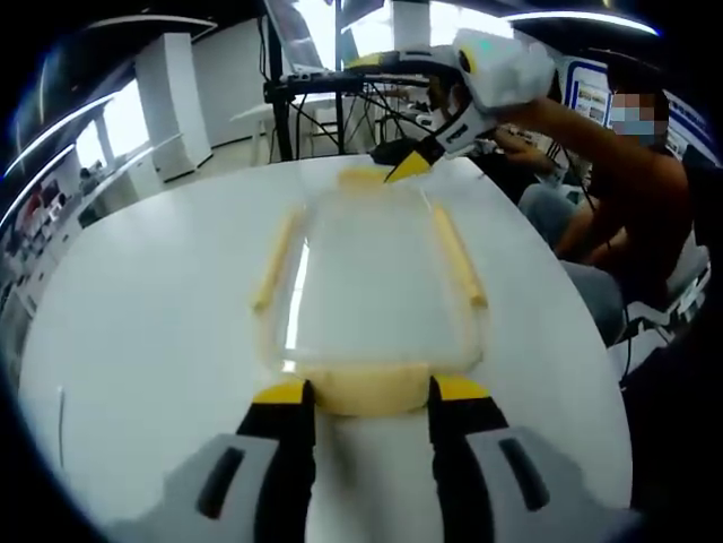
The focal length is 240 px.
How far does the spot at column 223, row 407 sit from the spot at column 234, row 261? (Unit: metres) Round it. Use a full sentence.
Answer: Going straight from the spot at column 234, row 261 to the spot at column 223, row 407 covers 0.13 m.
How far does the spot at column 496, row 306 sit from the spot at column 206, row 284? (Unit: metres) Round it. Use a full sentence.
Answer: Going straight from the spot at column 206, row 284 to the spot at column 496, row 306 covers 0.23 m.
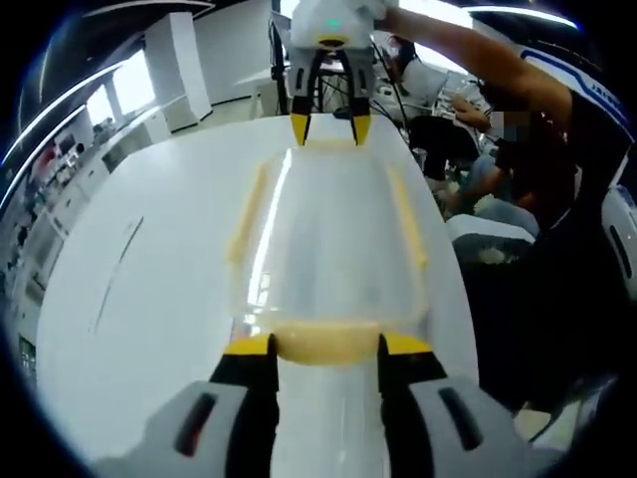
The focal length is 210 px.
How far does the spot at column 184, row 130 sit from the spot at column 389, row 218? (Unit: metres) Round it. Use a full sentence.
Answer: Going straight from the spot at column 389, row 218 to the spot at column 184, row 130 covers 3.83 m.
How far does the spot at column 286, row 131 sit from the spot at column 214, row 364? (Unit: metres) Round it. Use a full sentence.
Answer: Going straight from the spot at column 214, row 364 to the spot at column 286, row 131 covers 0.51 m.
